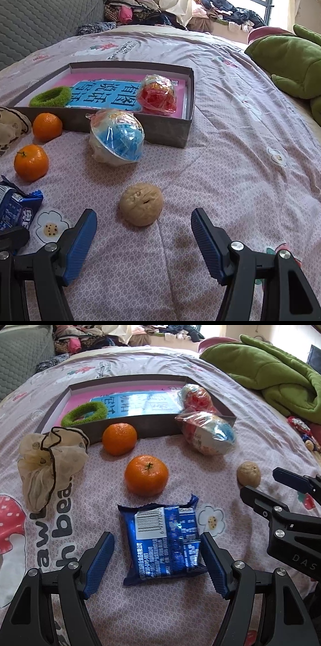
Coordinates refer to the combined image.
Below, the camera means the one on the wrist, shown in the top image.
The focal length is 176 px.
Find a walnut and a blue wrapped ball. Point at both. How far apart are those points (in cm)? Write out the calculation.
Walnut: at (142, 204), depth ≈ 12.4 cm
Blue wrapped ball: at (118, 136), depth ≈ 13.9 cm
Gap in the image plane ≈ 5.4 cm
Depth gap = 13.9 - 12.4 = 1.5 cm
Distance = sqrt(gap in the image plane^2 + depth gap^2) = sqrt(5.4^2 + 1.5^2) = 5.6 cm
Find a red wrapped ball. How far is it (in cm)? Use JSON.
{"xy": [157, 96], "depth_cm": 20.0}
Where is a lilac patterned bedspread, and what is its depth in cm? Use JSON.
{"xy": [232, 165], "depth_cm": 17.9}
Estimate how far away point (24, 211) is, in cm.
11.8
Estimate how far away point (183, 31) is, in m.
1.124
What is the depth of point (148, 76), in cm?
21.4
